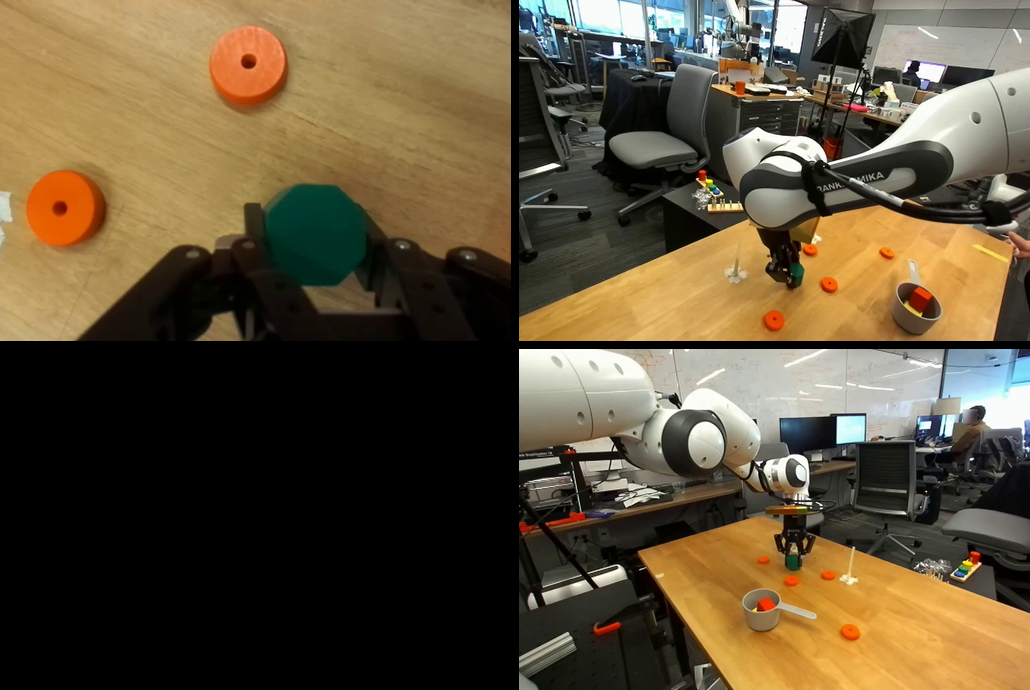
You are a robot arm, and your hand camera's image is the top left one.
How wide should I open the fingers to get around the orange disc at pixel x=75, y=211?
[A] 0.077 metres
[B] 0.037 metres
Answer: [B]
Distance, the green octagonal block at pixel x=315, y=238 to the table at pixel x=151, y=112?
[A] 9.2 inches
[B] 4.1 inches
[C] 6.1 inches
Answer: [B]
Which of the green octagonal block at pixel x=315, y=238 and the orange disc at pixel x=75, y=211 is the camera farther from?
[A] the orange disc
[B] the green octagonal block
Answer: [A]
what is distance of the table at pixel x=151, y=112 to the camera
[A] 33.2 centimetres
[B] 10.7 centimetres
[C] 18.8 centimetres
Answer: [C]
